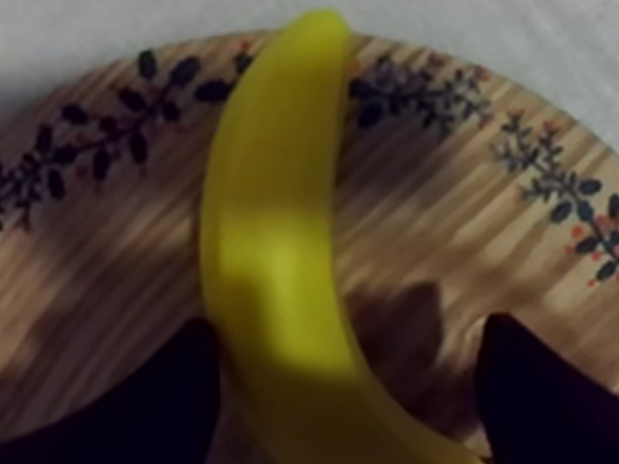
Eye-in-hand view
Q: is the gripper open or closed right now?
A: it's open
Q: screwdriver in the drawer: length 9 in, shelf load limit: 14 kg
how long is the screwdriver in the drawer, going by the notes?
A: 9 in
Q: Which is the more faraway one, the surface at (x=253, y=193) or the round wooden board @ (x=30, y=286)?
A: The round wooden board @ (x=30, y=286)
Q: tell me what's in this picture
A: a yellow banana lies on a round wood-grain board decorated with dark leaves and red berries, with two dark gripper fingers at the bottom edge.
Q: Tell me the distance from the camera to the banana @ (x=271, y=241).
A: About 13.1 cm
